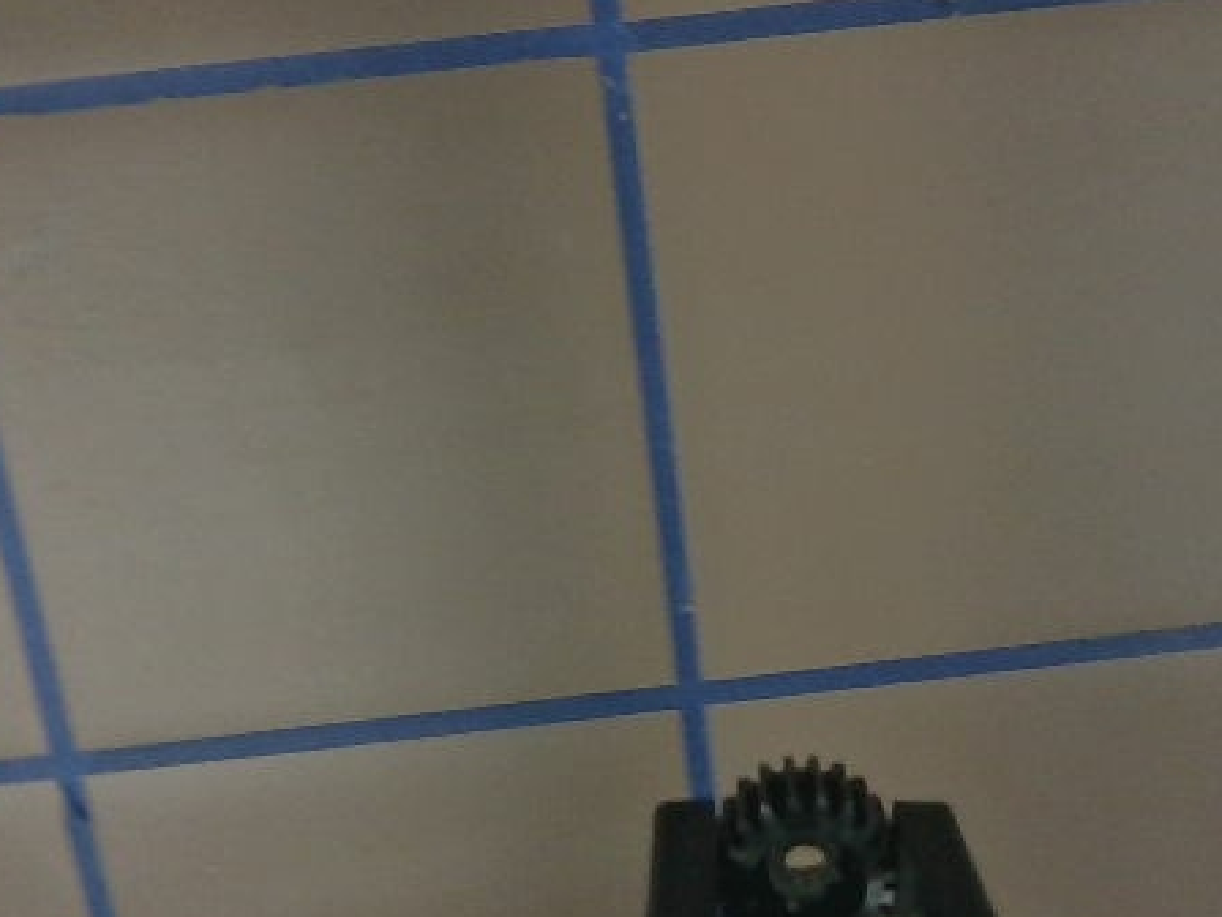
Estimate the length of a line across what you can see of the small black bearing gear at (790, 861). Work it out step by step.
Physical size: about 1.8 cm
Edge pixels: (724, 861), (887, 861)
Size in the image = 887 - 724 = 163 px
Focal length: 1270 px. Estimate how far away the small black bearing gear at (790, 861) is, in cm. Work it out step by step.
Distance = focal length * physical size / size in the image = 1270 * 1.8 / 163 = 14.0 cm
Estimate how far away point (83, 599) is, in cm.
46.7
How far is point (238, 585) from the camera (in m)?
0.467
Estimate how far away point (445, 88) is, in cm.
42.8
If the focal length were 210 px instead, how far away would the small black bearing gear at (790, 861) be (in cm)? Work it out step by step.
Distance = focal length * physical size / size in the image = 210 * 1.8 / 163 = 2.3 cm
